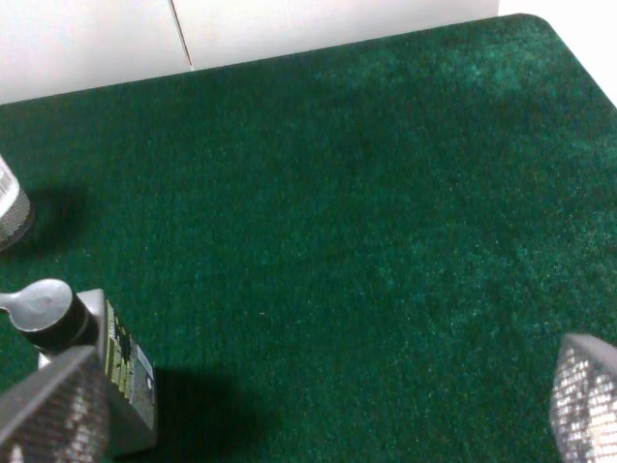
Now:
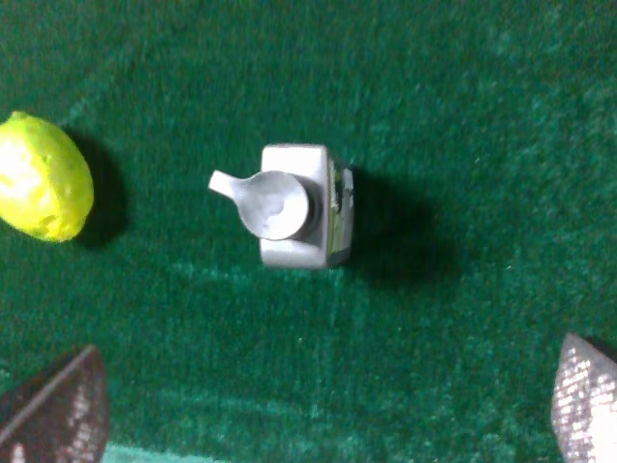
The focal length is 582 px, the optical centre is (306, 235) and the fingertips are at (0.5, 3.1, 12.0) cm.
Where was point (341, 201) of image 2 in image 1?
[128, 355]
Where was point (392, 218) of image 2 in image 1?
[195, 403]
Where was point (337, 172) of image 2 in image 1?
[121, 326]
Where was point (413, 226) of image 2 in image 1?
[215, 404]
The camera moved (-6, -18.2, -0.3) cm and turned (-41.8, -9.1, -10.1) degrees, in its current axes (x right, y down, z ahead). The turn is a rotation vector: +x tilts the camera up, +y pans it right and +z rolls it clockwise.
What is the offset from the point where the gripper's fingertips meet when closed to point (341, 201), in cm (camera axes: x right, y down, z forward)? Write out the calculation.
In image 1: (128, 355)
Lens distortion: small
Corrected for the turn = (128, 355) rotated by (41.8, 9.1, 10.1) degrees = (232, -129)
Disparity in y = -129 − 201 = -330 px
Pixels from centre = -129 − 235 = -364 px
Depth = (focal length × move down − pixels from centre × move ahead) / disparity = (582 × (-18.2) − (-364) × (-0.3)) / (-330) = (-10592.4 − 109.2) / (-330) = -10701.6 / (-330) = 32.4 cm
Right of the camera = (x − centre x) × depth / focal length = (341 − 306) × 32.4 / 582 = 1.9 cm
Down from the camera = (y − centre y) × depth / focal length = (201 − 235) × 32.4 / 582 = -1.9 cm
From the fingertips = (right, down, depth) − fingertips = (1.9, -1.9, 32.4) − (0.5, 3.1, 12.0) = (1.4, -5.0, 20.4) cm
Would closing now pinch that exact spot? no
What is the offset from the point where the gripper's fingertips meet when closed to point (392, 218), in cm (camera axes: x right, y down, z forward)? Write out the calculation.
In image 1: (195, 403)
Lens distortion: small
Corrected for the turn = (195, 403) rotated by (41.8, 9.1, 10.1) degrees = (299, -58)
Disparity in y = -58 − 218 = -276 px
Pixels from centre = -58 − 235 = -293 px
Depth = (focal length × move down − pixels from centre × move ahead) / disparity = (582 × (-18.2) − (-293) × (-0.3)) / (-276) = (-10592.4 − 87.9) / (-276) = -10680.3 / (-276) = 38.7 cm
Right of the camera = (x − centre x) × depth / focal length = (392 − 306) × 38.7 / 582 = 5.7 cm
Down from the camera = (y − centre y) × depth / focal length = (218 − 235) × 38.7 / 582 = -1.1 cm
From the fingertips = (right, down, depth) − fingertips = (5.7, -1.1, 38.7) − (0.5, 3.1, 12.0) = (5.2, -4.2, 26.7) cm
Would closing now pinch that exact spot? no
